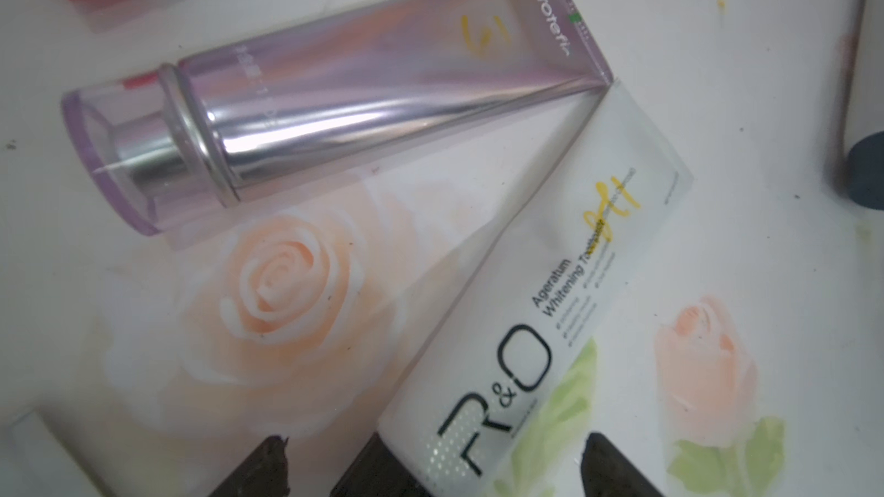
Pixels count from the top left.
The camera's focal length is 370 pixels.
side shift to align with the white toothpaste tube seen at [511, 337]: right: 19mm
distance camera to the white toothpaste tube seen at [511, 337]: 107mm
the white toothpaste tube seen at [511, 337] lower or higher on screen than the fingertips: higher
